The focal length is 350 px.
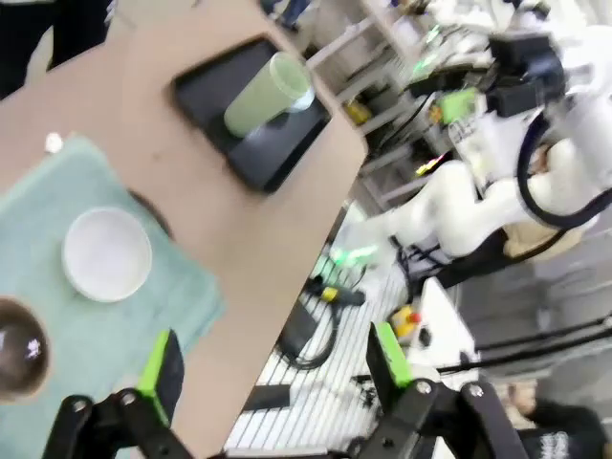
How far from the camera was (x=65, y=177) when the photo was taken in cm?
38.9

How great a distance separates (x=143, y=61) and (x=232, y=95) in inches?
7.97

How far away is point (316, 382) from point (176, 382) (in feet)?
2.486

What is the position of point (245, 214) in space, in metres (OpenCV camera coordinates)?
(-0.097, -0.041, 0.620)

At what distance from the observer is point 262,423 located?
668 millimetres

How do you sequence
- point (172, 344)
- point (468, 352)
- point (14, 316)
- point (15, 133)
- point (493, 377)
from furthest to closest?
point (493, 377)
point (468, 352)
point (15, 133)
point (14, 316)
point (172, 344)

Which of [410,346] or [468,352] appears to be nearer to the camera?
[410,346]

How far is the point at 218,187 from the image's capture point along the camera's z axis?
59.4 cm

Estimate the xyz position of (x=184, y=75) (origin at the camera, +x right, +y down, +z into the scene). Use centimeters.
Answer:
(-21.2, -29.8, 56.7)

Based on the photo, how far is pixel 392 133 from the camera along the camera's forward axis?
244.4 centimetres

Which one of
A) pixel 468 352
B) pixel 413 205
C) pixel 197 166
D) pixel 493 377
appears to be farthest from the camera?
pixel 493 377

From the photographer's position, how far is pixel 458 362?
124.1cm

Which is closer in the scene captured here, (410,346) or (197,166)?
(197,166)

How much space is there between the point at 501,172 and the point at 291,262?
6.274 feet

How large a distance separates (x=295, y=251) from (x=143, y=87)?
0.423 metres

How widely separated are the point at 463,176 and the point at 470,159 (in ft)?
4.970

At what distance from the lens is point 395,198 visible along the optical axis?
2.859m

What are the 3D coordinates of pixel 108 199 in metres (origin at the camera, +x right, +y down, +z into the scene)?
(-0.267, -0.053, 0.434)

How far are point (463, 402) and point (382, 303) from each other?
1.038 m

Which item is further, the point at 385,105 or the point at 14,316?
the point at 385,105

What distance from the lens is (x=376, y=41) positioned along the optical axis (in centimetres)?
393.2

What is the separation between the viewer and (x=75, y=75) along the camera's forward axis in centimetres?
43.8

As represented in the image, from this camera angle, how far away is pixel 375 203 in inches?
106.56
